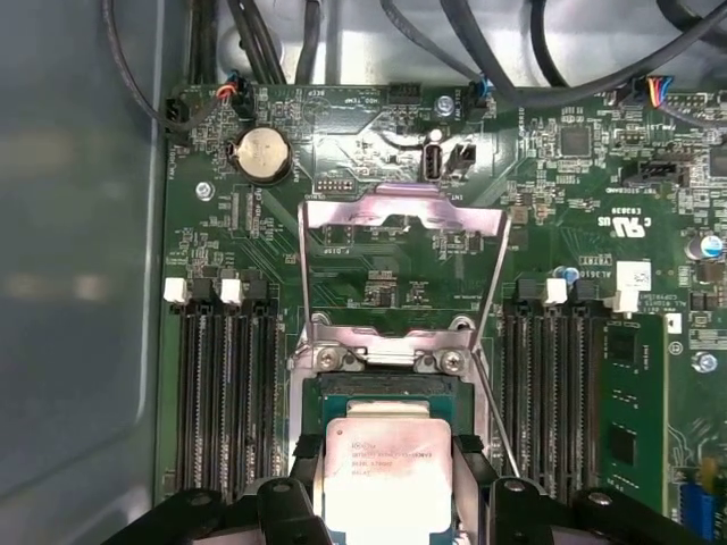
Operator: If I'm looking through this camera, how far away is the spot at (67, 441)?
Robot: around 128 mm
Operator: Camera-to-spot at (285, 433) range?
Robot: around 172 mm
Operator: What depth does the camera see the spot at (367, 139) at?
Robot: around 179 mm
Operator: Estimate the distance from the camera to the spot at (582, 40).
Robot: around 192 mm
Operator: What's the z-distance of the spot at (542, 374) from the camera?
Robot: around 170 mm
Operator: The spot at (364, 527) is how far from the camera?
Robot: around 152 mm
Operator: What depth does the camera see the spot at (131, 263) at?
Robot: around 161 mm
